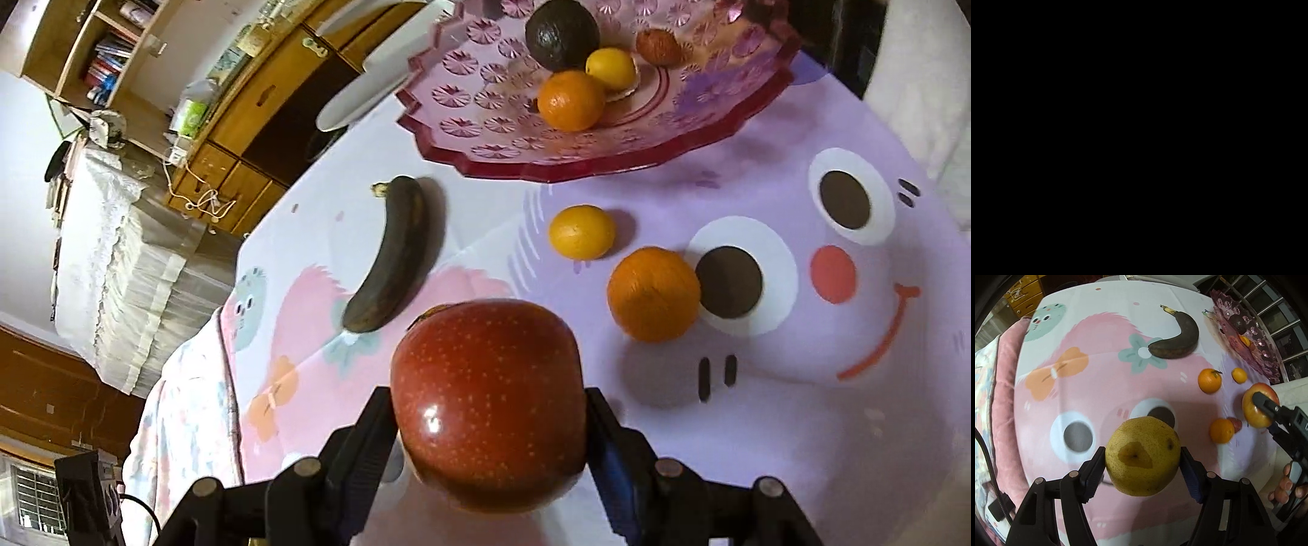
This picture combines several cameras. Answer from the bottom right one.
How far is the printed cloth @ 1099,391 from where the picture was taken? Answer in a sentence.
The z-distance from the camera to the printed cloth @ 1099,391 is 6.2 inches.
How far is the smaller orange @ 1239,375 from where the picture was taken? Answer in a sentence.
The z-distance from the camera to the smaller orange @ 1239,375 is 7.3 inches.
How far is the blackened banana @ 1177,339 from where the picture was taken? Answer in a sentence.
The z-distance from the camera to the blackened banana @ 1177,339 is 6.3 inches.
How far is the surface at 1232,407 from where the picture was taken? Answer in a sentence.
The z-distance from the camera to the surface at 1232,407 is 7.8 inches.
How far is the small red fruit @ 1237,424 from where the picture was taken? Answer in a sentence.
The z-distance from the camera to the small red fruit @ 1237,424 is 6.6 inches.
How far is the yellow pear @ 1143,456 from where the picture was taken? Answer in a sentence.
The z-distance from the camera to the yellow pear @ 1143,456 is 3.4 inches.
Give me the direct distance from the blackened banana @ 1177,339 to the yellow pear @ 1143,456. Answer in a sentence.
The estimated distance from the yellow pear @ 1143,456 to the blackened banana @ 1177,339 is 6.6 inches.
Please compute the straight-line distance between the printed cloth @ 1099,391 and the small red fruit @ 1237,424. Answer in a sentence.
The segment joining the printed cloth @ 1099,391 and the small red fruit @ 1237,424 has a length of 8.6 inches.
